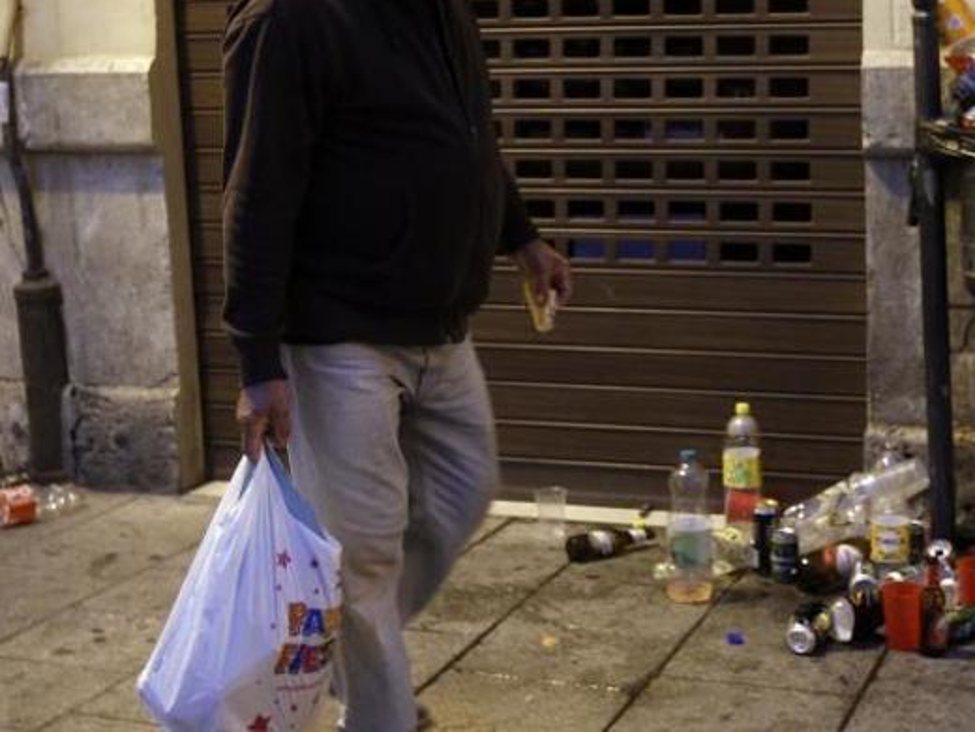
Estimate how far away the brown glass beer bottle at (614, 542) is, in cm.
573.8
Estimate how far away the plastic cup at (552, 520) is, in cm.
622.3
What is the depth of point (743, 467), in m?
5.781
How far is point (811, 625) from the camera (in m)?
4.949
